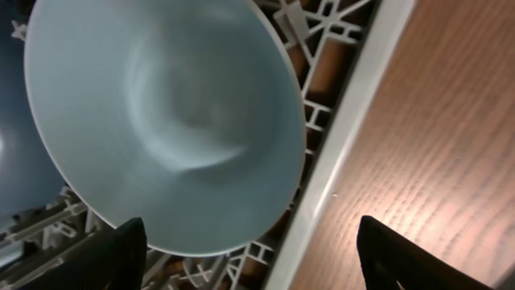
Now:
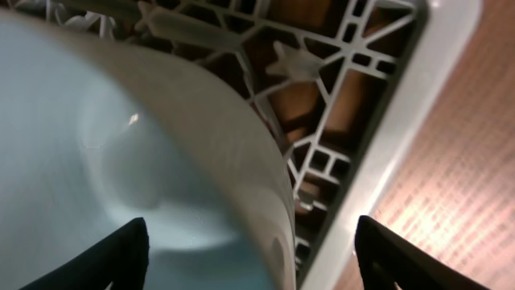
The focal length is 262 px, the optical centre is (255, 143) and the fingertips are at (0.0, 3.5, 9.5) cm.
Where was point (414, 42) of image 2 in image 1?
[374, 14]
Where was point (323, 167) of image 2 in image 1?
[309, 118]
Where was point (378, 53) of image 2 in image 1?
[349, 24]
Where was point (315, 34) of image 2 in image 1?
[302, 9]
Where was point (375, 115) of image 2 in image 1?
[348, 74]
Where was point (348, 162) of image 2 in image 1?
[328, 112]
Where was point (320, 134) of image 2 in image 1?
[306, 91]
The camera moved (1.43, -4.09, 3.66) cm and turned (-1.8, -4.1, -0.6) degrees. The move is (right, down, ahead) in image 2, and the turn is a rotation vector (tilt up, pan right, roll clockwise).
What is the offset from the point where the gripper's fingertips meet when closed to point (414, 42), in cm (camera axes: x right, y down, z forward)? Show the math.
Match in image 1: (374, 14)
Lens distortion: small
Without the rotation = (374, 14) rotated by (1.8, 4.1, 0.6) degrees = (401, 0)
Disparity in y = 0 − 42 = -42 px
Pixels from centre = 0 − 143 = -143 px
Depth = (focal length × move down − pixels from centre × move ahead) / disparity = (262 × (-4.09) − (-143) × 3.66) / (-42) = (-1071.58 − (-523.38)) / (-42) = -548.2 / (-42) = 13.1 cm
Right of the camera = (x − centre x) × depth / focal length = (414 − 255) × 13.1 / 262 = 8.0 cm
Down from the camera = (y − centre y) × depth / focal length = (42 − 143) × 13.1 / 262 = -5.0 cm
Offset = (right, down, depth) − fingertips = (8.0, -5.0, 13.1) − (0.0, 3.5, 9.5) = (8.0, -8.5, 3.6) cm
If I closed now, would that point be between the fingertips? no
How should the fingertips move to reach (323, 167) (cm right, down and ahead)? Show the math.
Match in image 1: (309, 118)
Lens distortion: small
Without the rotation = (309, 118) rotated by (1.8, 4.1, 0.6) degrees = (329, 110)
Disparity in y = 110 − 167 = -57 px
Pixels from centre = 110 − 143 = -33 px
Depth = (focal length × move down − pixels from centre × move ahead) / disparity = (262 × (-4.09) − (-33) × 3.66) / (-57) = (-1071.58 − (-120.78)) / (-57) = -950.8 / (-57) = 16.7 cm
Right of the camera = (x − centre x) × depth / focal length = (323 − 255) × 16.7 / 262 = 4.3 cm
Down from the camera = (y − centre y) × depth / focal length = (167 − 143) × 16.7 / 262 = 1.5 cm
Offset = (right, down, depth) − fingertips = (4.3, 1.5, 16.7) − (0.0, 3.5, 9.5) = (4.3, -2.0, 7.2) cm
If I closed now, would that point be between the fingertips? no
